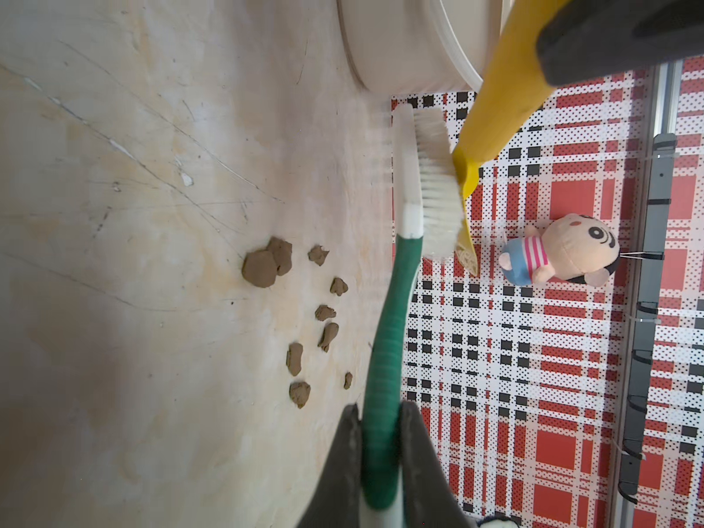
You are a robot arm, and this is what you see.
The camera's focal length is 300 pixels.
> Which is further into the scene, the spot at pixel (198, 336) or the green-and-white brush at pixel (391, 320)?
The spot at pixel (198, 336).
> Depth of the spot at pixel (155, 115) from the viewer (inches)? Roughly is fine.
6 inches.
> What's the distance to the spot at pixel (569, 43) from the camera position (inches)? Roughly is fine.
2 inches.
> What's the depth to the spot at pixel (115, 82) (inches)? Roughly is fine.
5 inches.
